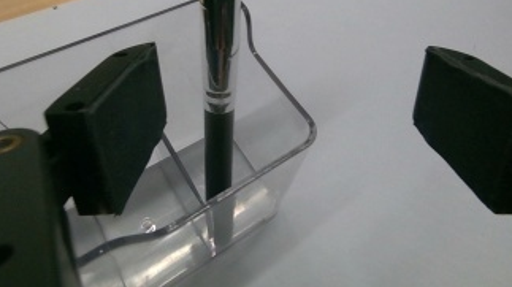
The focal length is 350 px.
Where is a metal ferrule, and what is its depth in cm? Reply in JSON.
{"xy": [221, 0], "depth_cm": 10.9}
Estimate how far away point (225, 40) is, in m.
0.117
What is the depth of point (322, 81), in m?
0.236
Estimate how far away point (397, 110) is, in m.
0.229
